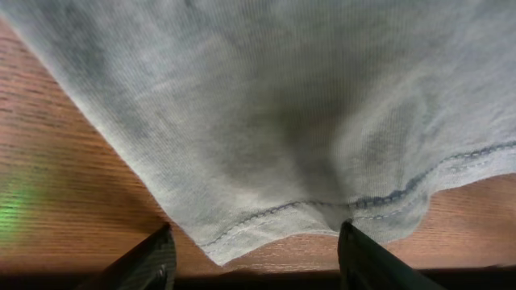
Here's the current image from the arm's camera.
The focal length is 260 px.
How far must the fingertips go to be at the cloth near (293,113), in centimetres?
Estimated at 5.2 centimetres.

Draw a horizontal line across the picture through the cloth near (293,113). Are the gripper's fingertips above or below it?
The gripper's fingertips appear below the cloth near (293,113) in the picture.

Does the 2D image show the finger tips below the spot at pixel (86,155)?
Yes.

